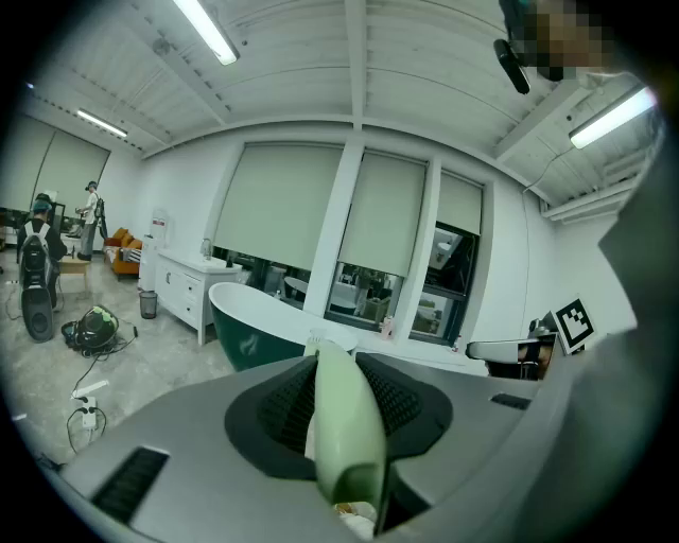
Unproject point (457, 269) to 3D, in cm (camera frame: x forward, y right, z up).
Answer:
(172.5, 146.7, 2.4)

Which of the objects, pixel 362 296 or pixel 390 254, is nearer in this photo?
pixel 390 254

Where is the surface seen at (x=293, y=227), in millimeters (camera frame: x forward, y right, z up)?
(1777, -531, 513)

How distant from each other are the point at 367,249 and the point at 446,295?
110.6 centimetres

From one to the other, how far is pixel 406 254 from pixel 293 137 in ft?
6.774

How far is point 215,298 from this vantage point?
3.506 feet

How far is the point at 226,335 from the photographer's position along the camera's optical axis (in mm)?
940

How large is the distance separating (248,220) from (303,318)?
1419 millimetres

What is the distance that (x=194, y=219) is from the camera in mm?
1754

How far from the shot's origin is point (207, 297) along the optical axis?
4.177ft

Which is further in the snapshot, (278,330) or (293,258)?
(293,258)

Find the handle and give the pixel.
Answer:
(346,424)

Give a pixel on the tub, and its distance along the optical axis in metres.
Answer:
(255, 318), 1.461 metres

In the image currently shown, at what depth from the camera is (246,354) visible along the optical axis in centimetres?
95.5

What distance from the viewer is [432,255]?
1.755 metres

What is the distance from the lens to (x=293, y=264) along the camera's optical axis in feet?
5.833

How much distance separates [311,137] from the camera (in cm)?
165.3

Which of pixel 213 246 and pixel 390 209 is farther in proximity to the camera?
pixel 213 246

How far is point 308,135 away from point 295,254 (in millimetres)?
1516
